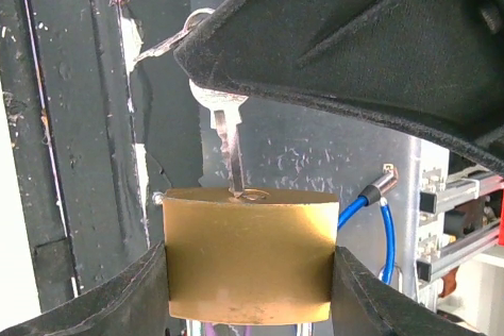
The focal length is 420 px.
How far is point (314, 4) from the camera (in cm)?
9.8
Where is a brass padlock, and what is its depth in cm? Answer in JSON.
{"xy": [249, 255], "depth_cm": 13.1}
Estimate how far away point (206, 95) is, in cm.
12.5
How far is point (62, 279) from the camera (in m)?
0.332
